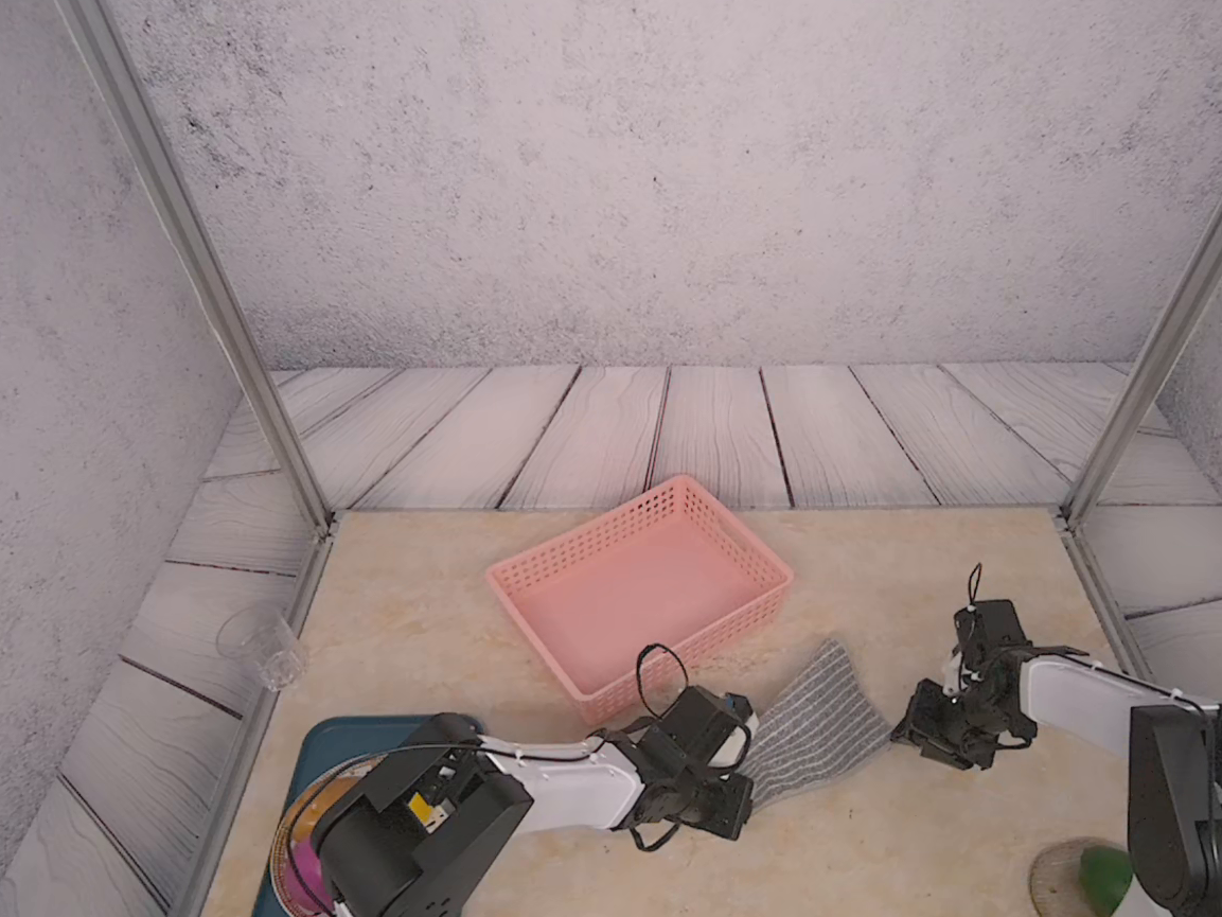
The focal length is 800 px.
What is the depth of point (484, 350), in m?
1.069
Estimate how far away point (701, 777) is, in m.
0.805
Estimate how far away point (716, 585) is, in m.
1.142
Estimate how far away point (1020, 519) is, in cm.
123.9
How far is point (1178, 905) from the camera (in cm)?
49.2
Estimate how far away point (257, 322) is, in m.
1.028
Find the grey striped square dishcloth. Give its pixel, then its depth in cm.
(820, 718), 93.0 cm
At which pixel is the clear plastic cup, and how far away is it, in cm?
(258, 639), 104.3 cm
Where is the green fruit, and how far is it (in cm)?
(1104, 871), 86.8 cm
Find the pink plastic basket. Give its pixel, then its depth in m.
(670, 568), 1.138 m
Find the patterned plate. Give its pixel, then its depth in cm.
(297, 878), 51.2 cm
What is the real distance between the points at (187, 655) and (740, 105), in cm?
87.6
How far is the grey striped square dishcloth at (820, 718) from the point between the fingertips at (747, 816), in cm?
14.1
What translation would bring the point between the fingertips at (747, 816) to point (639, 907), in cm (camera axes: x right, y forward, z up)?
-12.2, -5.9, -7.9
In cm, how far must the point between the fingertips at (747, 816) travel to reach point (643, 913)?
15.8
